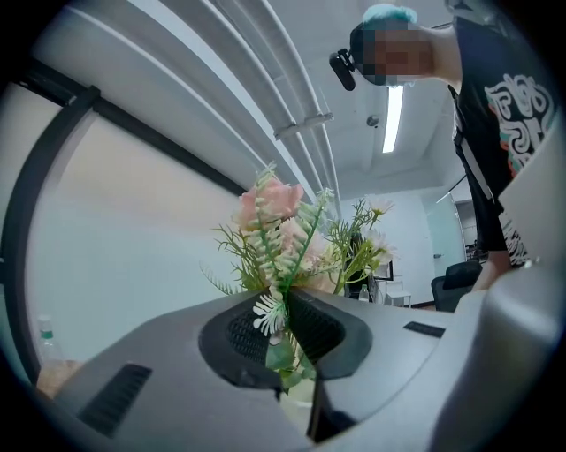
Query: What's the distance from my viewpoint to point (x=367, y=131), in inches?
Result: 79.9 in.
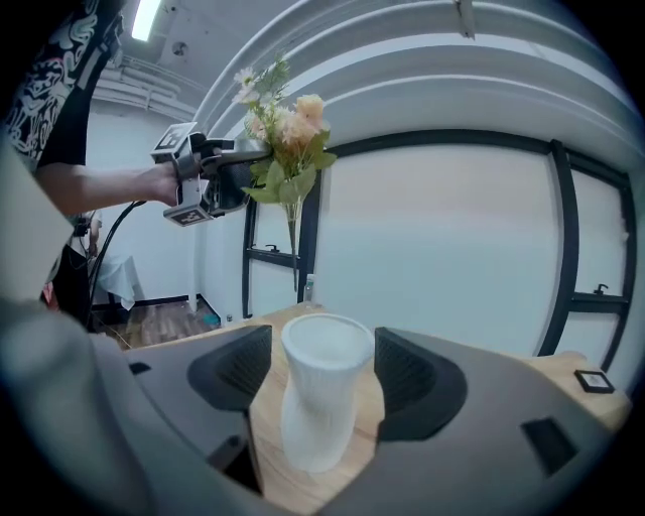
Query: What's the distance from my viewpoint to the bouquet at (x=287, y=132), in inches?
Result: 6.7 in.
